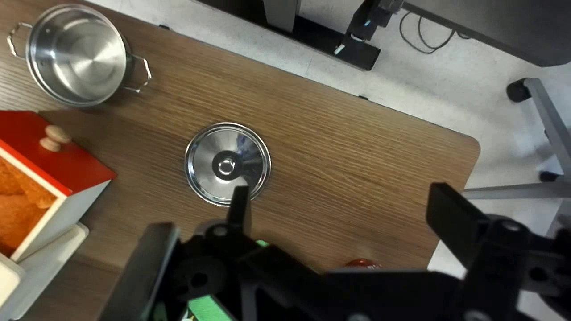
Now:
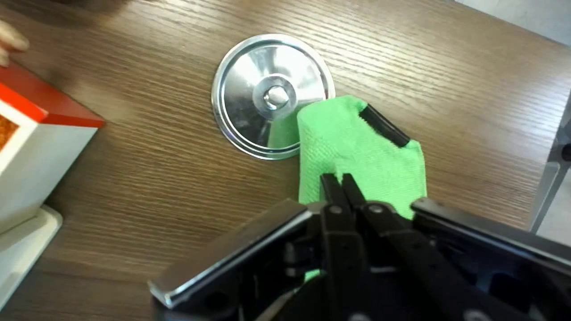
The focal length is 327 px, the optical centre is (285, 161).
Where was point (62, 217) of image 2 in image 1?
[89, 230]
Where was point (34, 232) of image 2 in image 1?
[71, 239]
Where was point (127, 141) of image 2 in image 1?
[130, 187]
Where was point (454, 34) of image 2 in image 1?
[368, 126]
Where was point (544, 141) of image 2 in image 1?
hidden
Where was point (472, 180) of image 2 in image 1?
[378, 234]
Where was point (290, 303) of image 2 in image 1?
on the gripper
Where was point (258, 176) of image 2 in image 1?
[214, 217]
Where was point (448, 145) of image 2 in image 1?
[359, 207]
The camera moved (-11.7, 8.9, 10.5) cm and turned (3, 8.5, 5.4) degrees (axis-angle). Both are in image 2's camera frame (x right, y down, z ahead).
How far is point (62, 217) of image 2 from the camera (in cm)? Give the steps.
Same point in image 1: (89, 230)
Lens distortion: small
Corrected for the turn = (89, 230) rotated by (-3, -8.5, -5.4) degrees = (22, 280)
Parallax in y = 280 - 217 = 63 px
Pixels from centre = 280 - 161 = 119 px
Depth = (focal length * move down - pixels from centre * move ahead) / parallax = (327 * 8.9 - 119 * 10.5) / 63 = (2910.3 - 1249.5) / 63 = 1660.8 / 63 = 26.4 cm
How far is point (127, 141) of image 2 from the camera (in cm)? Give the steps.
Same point in image 1: (130, 187)
Lens distortion: small
Corrected for the turn = (130, 187) rotated by (-3, -8.5, -5.4) degrees = (69, 226)
Parallax in y = 226 - 141 = 85 px
Pixels from centre = 226 - 161 = 65 px
Depth = (focal length * move down - pixels from centre * move ahead) / parallax = (327 * 8.9 - 65 * 10.5) / 85 = (2910.3 - 682.5) / 85 = 2227.8 / 85 = 26.2 cm
